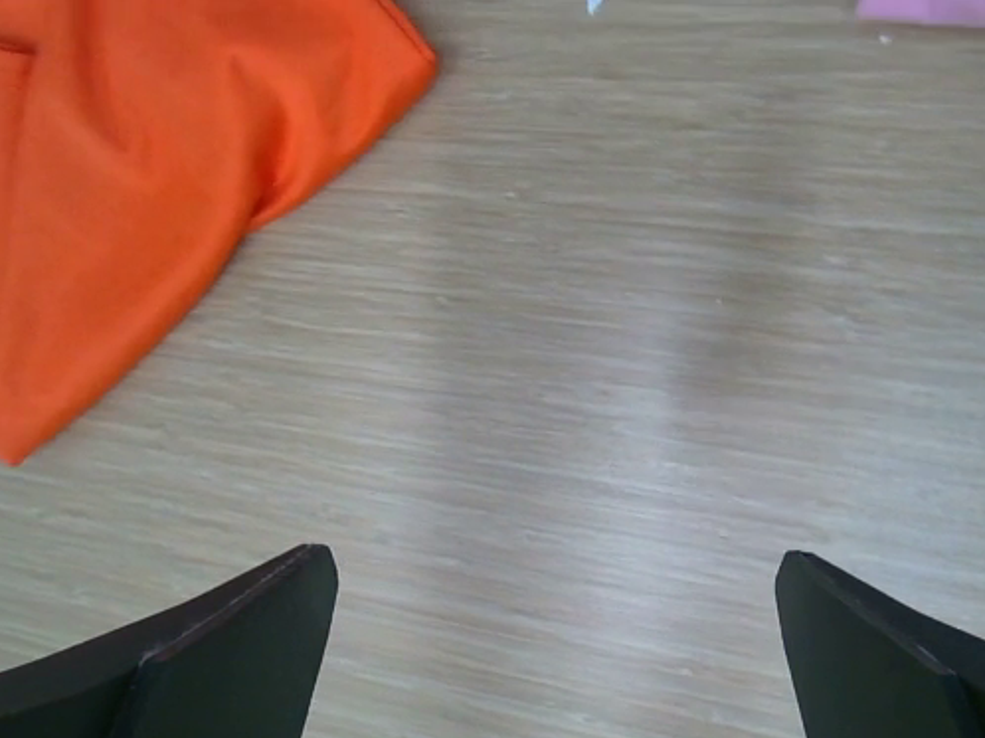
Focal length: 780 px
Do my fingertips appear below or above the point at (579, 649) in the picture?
above

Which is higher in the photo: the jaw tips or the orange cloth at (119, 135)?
the orange cloth at (119, 135)

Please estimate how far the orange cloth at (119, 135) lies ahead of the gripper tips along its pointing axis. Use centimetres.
27.8 centimetres

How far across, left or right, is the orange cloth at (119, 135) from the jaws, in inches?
8.4 inches left

